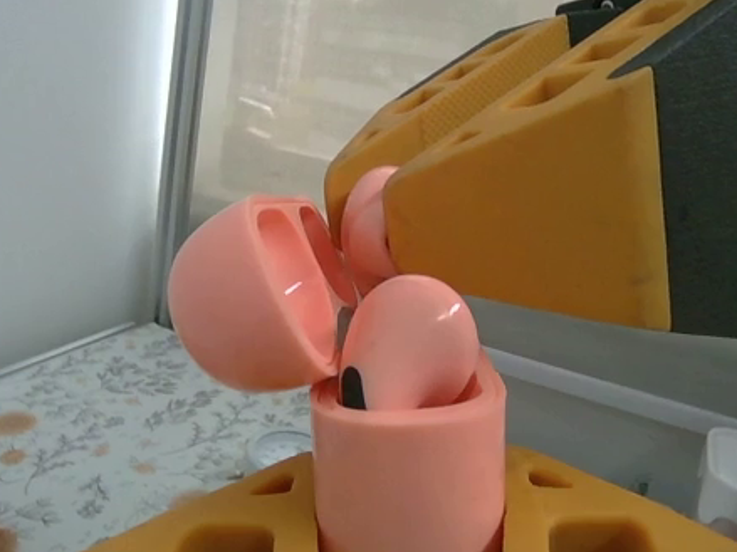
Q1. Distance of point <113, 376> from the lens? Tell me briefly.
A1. The distance from the camera to point <113, 376> is 72.9 cm.

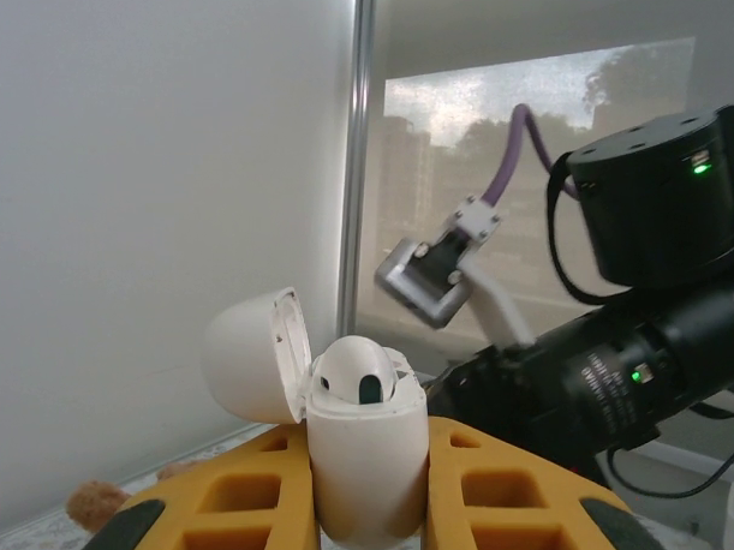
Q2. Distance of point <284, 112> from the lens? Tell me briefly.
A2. The distance from the camera to point <284, 112> is 86.0 cm.

